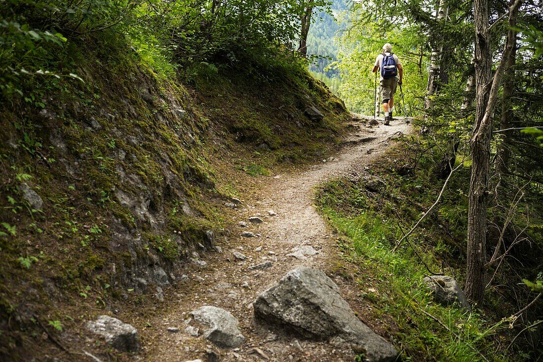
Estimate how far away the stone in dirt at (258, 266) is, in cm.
494.5
